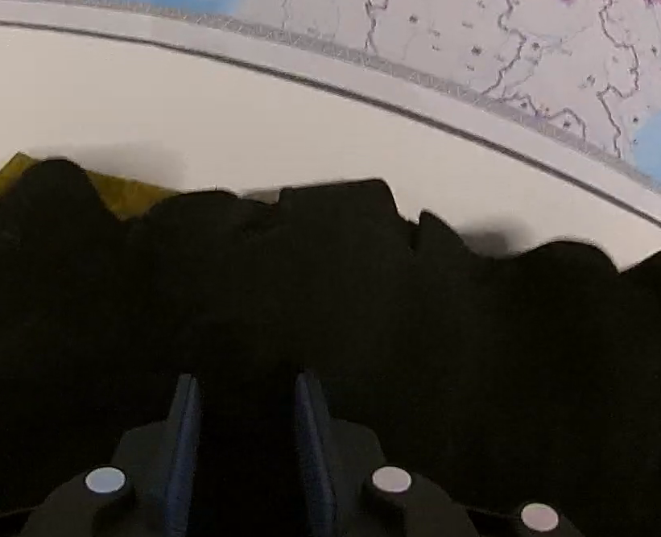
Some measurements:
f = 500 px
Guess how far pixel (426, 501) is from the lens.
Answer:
Maybe 8 centimeters.
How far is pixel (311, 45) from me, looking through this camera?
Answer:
19 centimeters, roughly.
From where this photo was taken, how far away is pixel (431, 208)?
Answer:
That's 23 centimeters.
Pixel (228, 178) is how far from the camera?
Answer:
Estimated at 23 centimeters.
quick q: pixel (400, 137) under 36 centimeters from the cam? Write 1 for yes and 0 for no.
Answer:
1
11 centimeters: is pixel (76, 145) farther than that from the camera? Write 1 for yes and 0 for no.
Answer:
1
